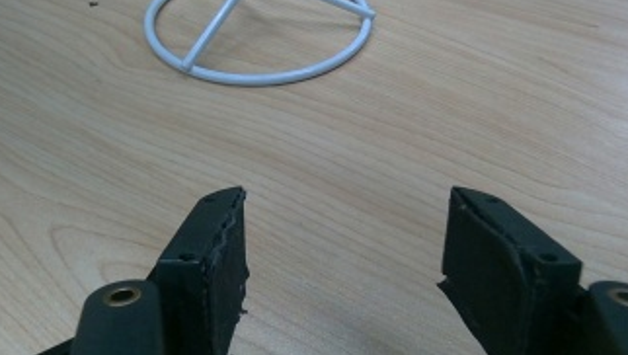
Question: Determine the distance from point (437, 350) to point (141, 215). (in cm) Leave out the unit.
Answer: 11.8

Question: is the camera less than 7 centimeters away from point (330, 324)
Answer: No.

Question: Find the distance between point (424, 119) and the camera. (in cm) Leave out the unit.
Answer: 20.6

